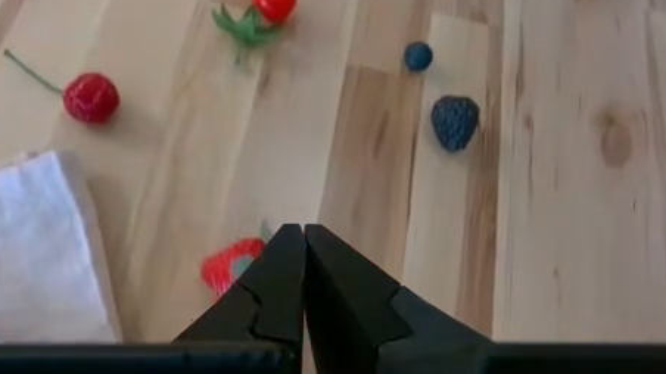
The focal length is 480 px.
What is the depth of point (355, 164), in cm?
24.1
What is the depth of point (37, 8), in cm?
25.8
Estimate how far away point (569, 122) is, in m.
0.261
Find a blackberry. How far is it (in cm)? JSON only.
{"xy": [454, 121], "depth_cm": 23.5}
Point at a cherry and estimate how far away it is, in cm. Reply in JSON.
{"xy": [92, 99], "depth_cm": 22.4}
